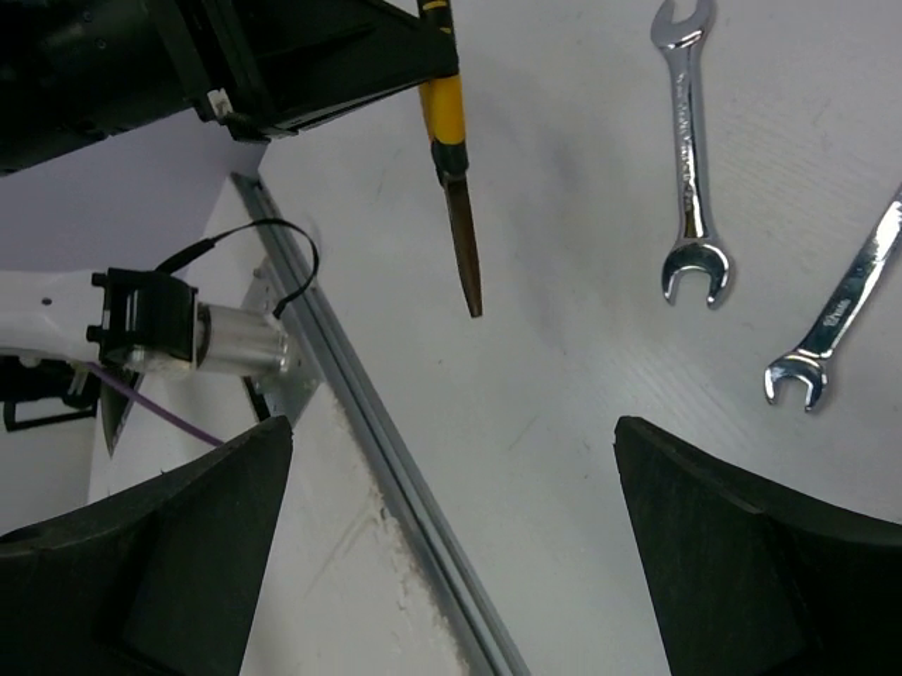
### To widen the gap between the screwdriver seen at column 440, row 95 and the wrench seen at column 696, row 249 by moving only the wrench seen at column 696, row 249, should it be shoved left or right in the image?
Right

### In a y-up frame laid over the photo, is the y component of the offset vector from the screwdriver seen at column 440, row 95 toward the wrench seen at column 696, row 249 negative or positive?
Negative

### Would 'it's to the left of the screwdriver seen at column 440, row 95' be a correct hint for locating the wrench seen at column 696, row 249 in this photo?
No

